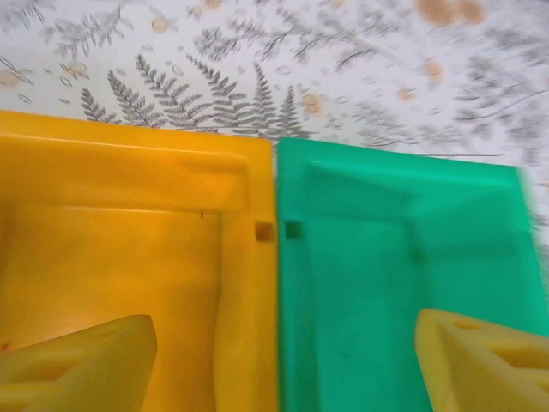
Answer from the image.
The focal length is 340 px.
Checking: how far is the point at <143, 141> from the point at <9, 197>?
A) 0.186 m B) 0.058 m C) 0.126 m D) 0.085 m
D
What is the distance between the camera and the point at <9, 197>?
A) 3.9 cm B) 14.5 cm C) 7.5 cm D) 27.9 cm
B
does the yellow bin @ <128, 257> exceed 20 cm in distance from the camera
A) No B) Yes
A
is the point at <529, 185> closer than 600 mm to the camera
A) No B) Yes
B
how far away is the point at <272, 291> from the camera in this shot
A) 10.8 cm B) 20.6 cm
A
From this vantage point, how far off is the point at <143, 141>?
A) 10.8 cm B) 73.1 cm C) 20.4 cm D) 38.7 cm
A
